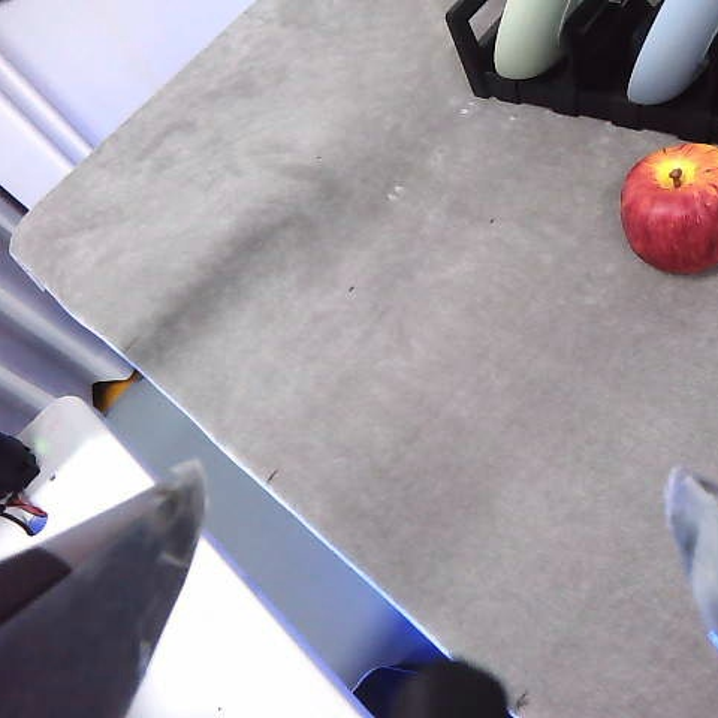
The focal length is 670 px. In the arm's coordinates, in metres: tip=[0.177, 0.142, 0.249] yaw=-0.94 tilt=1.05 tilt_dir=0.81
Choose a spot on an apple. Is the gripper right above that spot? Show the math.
Apple: pixel (684, 193)
Spot straight below the gripper: (592, 710)
Offset right in the picture ≈ 0.093 m
Offset up in the picture ≈ 0.244 m
Picture right, in the arm's axes = (cos(yaw), sin(yaw)) = (cos(-0.94), sin(-0.94)) = (0.590, -0.808)
Picture up, in the arm's axes = (-sin(yaw), cos(yaw)) = (0.808, 0.590)
Move = offset right × picture right + offset up × picture up = 0.093 × (0.590, -0.808) + 0.244 × (0.808, 0.590) = (0.252, 0.069) m
Target = tip + move = (0.177, 0.142) + (0.252, 0.069) = (0.429, 0.211) m
Length of the move = √(0.252² + 0.069²) = 0.261 m
Lined up (within 0.02 m)? 0.261 ≥ 0.02, so no
